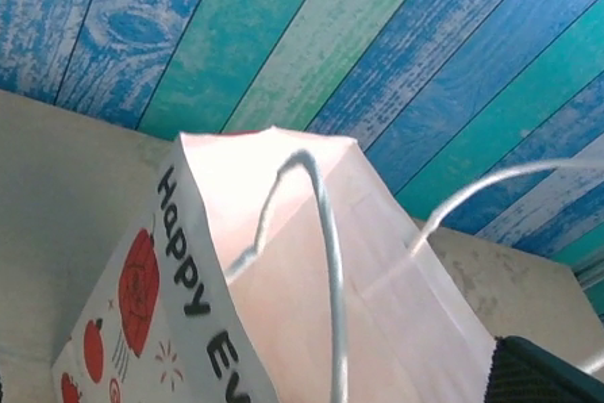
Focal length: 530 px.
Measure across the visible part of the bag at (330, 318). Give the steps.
Physical span ~ 22.5 cm
Edge pixels: (79, 320), (475, 317)
Span in pixels = sqrt((475 - 79)**2 + (320 - 317)**2) = 396 px
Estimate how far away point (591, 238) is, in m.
0.89
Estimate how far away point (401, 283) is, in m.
0.27
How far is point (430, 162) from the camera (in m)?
0.72
